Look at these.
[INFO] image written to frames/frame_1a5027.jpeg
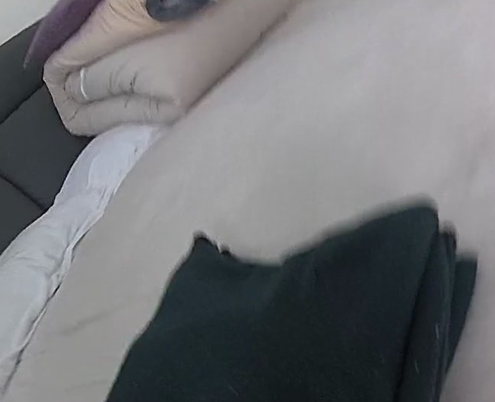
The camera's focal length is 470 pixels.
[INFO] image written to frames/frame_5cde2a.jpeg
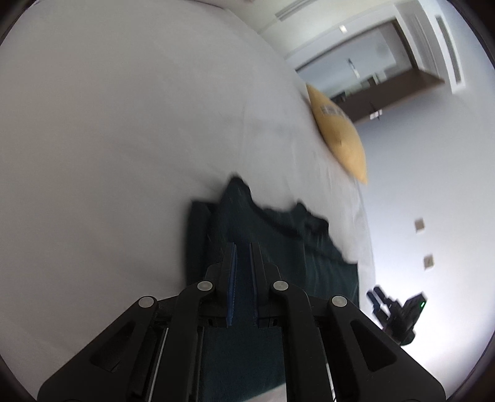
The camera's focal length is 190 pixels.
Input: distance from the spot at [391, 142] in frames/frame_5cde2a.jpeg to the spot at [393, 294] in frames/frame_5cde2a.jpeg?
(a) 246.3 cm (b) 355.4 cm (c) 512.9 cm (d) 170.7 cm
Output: d
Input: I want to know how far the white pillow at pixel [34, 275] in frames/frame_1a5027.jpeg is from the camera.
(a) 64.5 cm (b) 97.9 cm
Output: b
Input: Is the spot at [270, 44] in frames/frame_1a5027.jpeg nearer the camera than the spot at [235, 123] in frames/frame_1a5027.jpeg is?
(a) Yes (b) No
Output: b
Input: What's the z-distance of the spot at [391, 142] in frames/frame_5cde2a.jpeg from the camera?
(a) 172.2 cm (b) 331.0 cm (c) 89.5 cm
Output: a
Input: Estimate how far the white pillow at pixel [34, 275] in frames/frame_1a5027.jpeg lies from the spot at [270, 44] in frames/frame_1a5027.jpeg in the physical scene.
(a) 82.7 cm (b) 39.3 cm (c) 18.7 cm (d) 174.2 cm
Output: a
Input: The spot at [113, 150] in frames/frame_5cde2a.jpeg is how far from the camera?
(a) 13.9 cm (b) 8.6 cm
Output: a
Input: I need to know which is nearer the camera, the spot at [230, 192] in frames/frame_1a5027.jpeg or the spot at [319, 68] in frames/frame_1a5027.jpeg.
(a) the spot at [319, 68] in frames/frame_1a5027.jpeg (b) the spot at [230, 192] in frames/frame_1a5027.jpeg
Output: b
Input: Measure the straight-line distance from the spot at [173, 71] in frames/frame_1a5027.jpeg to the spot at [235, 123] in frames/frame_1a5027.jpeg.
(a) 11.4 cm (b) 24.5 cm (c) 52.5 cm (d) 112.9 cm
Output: c
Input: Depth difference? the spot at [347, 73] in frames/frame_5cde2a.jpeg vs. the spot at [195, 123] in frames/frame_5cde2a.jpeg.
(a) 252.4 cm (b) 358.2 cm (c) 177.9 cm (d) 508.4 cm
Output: a
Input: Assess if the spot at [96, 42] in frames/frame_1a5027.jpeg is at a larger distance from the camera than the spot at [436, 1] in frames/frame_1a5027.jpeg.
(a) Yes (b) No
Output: a
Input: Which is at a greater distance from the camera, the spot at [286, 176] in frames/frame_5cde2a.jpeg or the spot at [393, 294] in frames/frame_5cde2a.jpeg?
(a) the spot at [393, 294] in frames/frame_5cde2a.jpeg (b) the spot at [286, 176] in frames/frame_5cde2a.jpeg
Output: a
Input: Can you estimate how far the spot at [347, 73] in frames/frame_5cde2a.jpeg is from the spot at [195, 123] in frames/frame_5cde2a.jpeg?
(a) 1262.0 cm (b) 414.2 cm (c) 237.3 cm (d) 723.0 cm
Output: b
